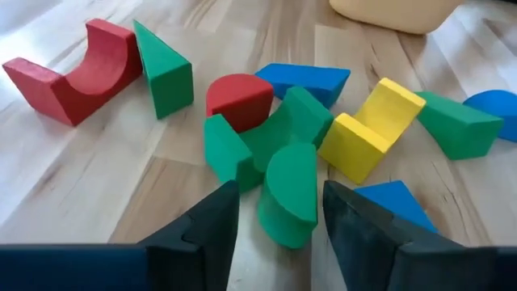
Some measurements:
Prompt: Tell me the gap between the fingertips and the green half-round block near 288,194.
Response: approx. 0.9 cm

